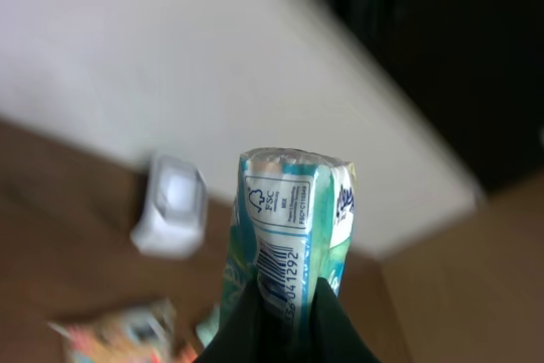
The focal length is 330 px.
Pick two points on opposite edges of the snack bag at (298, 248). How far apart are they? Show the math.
Physical span ≈ 3.5 cm
Edge pixels: (230, 239), (345, 255)
Span in pixels = √((345 - 230)² + (255 - 239)²) = 116 px
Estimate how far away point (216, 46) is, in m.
0.415
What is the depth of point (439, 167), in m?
0.743
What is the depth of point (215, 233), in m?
0.614
